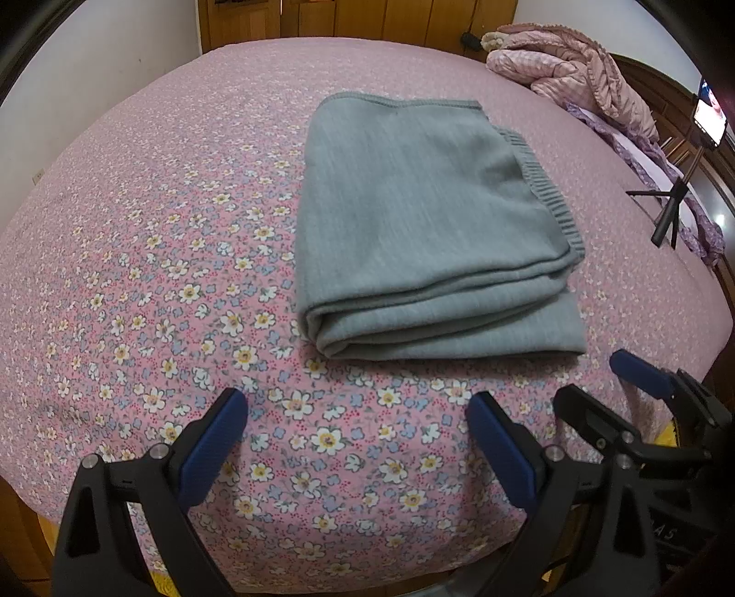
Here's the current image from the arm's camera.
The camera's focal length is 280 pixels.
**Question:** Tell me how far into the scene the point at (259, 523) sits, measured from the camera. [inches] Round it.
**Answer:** 3 in.

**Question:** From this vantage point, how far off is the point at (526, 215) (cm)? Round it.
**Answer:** Depth: 12 cm.

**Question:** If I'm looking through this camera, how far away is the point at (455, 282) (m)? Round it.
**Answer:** Maybe 0.11 m.

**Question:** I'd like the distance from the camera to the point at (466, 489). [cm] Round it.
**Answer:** 10 cm from the camera.

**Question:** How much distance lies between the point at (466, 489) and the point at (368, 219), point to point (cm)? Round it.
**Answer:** Around 13 cm.

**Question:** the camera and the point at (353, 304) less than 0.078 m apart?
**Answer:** No

